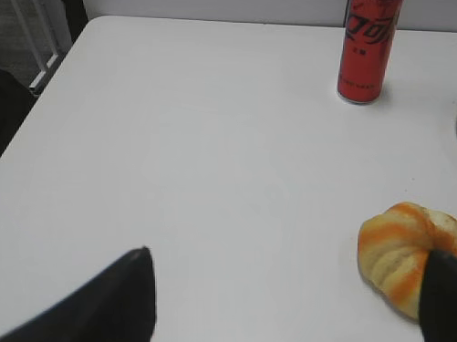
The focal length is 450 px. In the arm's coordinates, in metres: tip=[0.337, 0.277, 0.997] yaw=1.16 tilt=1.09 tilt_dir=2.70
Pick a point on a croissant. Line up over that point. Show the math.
Croissant: at (411, 255)
Going straight down, the gripper lands: below the picture
Error right in the picture ~ 0.100 m
Error up in the picture ~ 0.108 m
Picture right, in the arm's axes = (cos(yaw), sin(yaw)) = (cos(1.16), sin(1.16)) = (0.399, 0.917)
Picture up, in the arm's axes = (-sin(yaw), cos(yaw)) = (-0.917, 0.399)
Move = error right * picture right + error up * picture up = 0.100 * (0.399, 0.917) + 0.108 * (-0.917, 0.399) = (-0.059, 0.135) m
New position = tip + move = (0.337, 0.277) + (-0.059, 0.135) = (0.278, 0.412) m
Distance to move = sqrt((-0.059)**2 + 0.135**2) = 0.147 m
Lined up before the move (within 0.02 m)? 0.147 >= 0.02, so no
